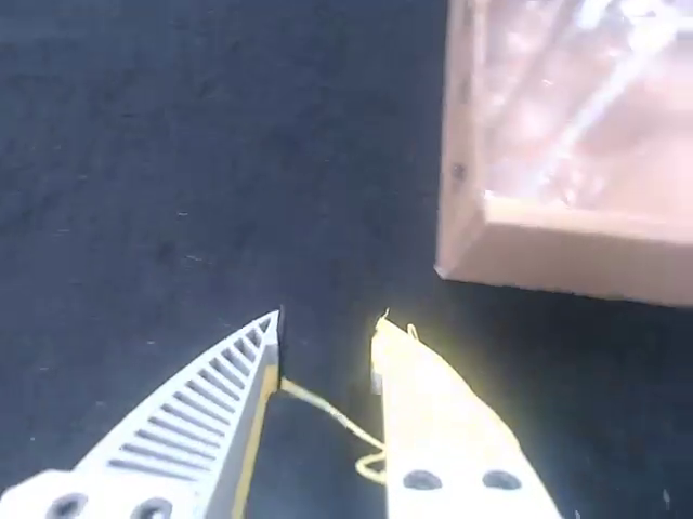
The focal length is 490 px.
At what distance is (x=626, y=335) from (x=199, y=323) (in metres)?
0.146

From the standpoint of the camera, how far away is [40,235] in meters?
0.181

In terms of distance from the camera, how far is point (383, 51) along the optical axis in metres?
0.216

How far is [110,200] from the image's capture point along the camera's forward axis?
0.613ft

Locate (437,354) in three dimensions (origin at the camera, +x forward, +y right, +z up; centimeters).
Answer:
(16.6, 3.5, -3.4)

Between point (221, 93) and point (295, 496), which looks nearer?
point (295, 496)

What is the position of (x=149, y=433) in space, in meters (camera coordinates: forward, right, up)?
(0.085, -0.032, -0.031)

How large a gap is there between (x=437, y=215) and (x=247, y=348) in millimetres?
101

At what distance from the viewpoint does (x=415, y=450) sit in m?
0.083

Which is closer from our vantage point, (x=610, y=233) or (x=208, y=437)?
(x=208, y=437)

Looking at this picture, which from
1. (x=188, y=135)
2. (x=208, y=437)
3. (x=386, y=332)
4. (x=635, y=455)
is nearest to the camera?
(x=208, y=437)

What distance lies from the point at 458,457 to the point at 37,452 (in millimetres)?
137

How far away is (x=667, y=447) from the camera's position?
0.513 ft

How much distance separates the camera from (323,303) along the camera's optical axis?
0.173 m

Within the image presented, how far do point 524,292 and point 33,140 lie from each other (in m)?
0.198

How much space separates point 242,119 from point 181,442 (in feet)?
0.480

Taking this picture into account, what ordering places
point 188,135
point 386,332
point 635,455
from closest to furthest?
point 386,332, point 635,455, point 188,135

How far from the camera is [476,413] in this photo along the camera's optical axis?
0.092 m

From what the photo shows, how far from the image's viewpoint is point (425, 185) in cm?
19.0

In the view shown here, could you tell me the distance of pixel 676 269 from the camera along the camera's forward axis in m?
0.141

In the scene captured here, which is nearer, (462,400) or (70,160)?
(462,400)

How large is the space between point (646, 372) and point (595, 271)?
4.5cm

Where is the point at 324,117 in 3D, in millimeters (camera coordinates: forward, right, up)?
(202, -4, 56)
